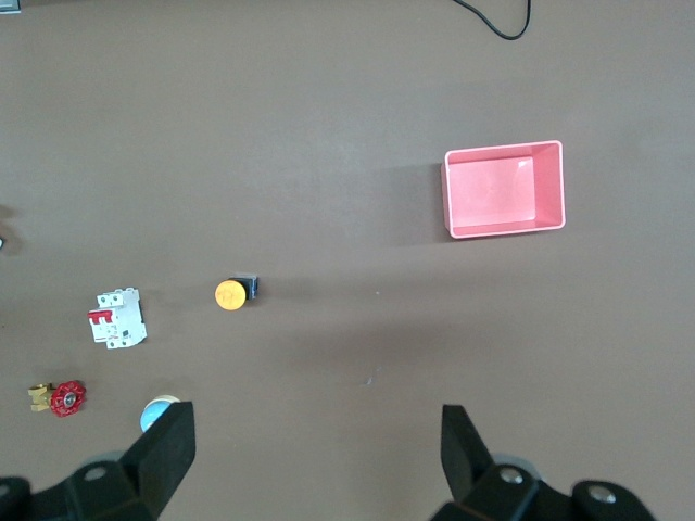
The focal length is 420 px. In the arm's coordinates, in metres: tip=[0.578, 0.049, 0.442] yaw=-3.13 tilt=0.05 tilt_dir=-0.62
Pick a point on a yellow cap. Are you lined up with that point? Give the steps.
Yellow cap: pixel (230, 293)
Spot straight below the gripper: (352, 276)
Gap right in the picture ≈ -0.156 m
Gap up in the picture ≈ -0.012 m
Picture right, in the arm's axes = (cos(yaw), sin(yaw)) = (cos(-3.13), sin(-3.13)) = (-1.000, -0.012)
Picture up, in the arm's axes = (-sin(yaw), cos(yaw)) = (0.012, -1.000)
Move = gap right · picture right + gap up · picture up = -0.156 · (-1.000, -0.012) + (-0.012) · (0.012, -1.000) = (0.156, 0.014) m
Target = tip + move = (0.578, 0.049) + (0.156, 0.014) = (0.734, 0.063) m
Distance to move = √(0.156² + 0.014²) = 0.157 m
Lined up (within 0.02 m)? 0.157 ≥ 0.02, so no
